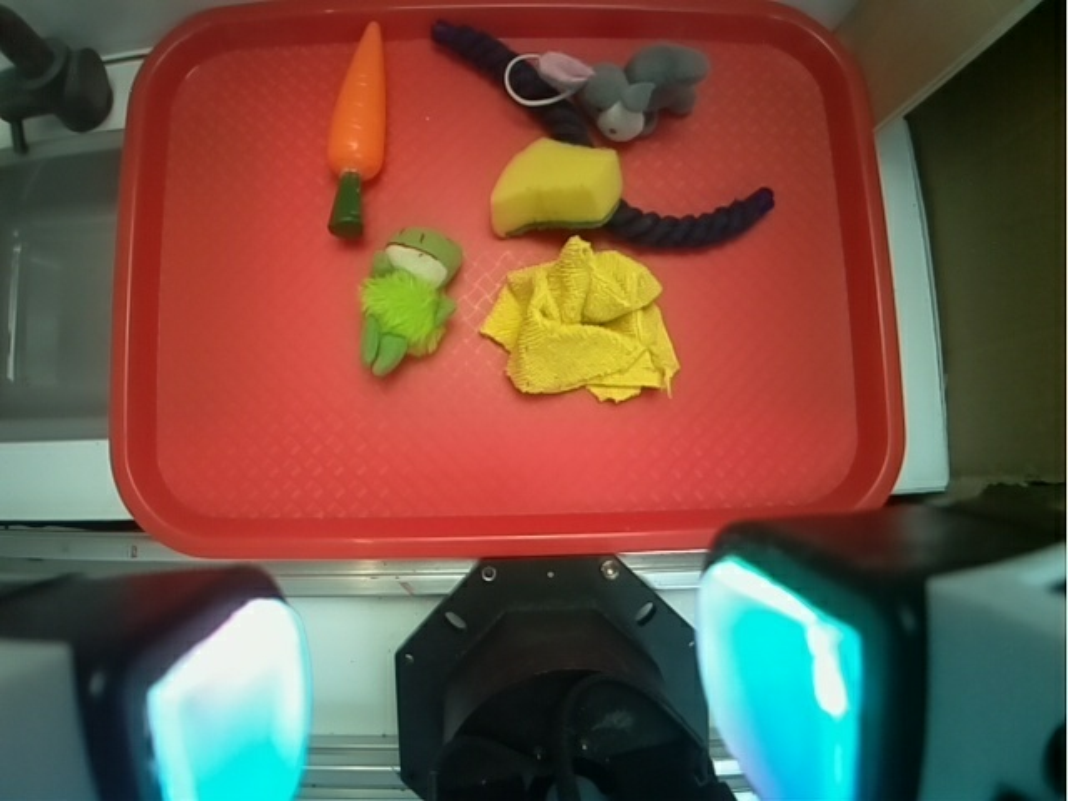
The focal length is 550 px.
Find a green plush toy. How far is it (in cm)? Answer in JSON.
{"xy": [404, 301], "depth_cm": 25.4}
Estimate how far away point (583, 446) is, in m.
0.285
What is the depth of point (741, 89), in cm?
29.8
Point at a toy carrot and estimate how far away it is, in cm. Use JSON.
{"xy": [356, 115], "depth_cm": 26.8}
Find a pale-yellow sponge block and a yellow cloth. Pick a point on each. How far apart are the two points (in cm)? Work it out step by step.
Pale-yellow sponge block: at (554, 186), depth ≈ 24.9 cm
Yellow cloth: at (583, 322), depth ≈ 26.8 cm
Offset across the image ≈ 6.2 cm
Depth offset = 26.8 − 24.9 = 1.9 cm
Distance = √(offset across the image² + depth offset²) = √(6.2² + 1.9²) = 6.5 cm
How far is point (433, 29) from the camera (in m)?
0.285
